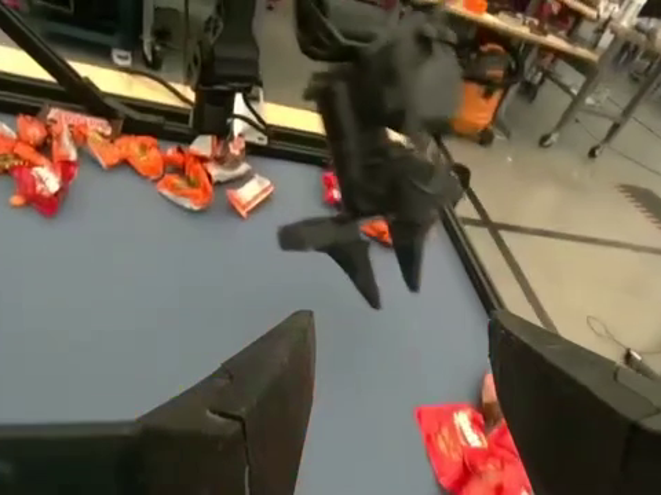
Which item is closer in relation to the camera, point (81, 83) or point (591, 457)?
point (591, 457)

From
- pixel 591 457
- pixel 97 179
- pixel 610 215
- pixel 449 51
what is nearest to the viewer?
pixel 591 457

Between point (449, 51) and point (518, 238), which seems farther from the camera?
point (518, 238)

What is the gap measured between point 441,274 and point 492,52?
2903 mm

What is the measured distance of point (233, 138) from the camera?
64.2cm

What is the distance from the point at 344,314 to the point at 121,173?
1.083 feet

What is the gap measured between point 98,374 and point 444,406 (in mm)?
323

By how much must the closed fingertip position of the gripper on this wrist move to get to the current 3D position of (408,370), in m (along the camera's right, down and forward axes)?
(0.067, 0.113, 0.364)

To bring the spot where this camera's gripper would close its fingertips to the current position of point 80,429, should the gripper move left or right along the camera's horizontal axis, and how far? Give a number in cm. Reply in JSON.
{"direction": "left", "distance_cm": 3.7}

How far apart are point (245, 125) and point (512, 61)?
301.8 centimetres

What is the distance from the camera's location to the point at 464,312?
1.848 ft

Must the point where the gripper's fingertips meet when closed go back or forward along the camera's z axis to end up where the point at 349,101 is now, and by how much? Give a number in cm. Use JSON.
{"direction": "forward", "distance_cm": 25.7}

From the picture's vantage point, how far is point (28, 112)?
1.935ft

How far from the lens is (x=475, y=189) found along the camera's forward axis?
2683 mm

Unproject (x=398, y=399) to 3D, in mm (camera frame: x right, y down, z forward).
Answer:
(69, 153, 442)

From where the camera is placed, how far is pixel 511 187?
2853mm

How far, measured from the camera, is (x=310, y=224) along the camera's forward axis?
0.360 m

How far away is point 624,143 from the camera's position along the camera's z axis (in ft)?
14.118

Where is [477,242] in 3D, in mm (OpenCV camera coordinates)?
(758, -25, 2251)

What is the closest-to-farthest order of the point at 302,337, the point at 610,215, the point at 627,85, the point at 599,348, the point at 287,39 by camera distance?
the point at 302,337
the point at 599,348
the point at 610,215
the point at 287,39
the point at 627,85

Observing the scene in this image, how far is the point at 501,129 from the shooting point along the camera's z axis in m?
3.488

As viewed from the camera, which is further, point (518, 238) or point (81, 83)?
point (518, 238)

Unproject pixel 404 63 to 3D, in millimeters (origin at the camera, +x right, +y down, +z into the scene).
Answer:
(52, -129, 310)

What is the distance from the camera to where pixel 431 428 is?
42.4 cm

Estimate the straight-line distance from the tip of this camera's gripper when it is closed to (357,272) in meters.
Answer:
0.281

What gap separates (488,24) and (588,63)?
102.2 centimetres

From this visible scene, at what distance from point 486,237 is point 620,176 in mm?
2153
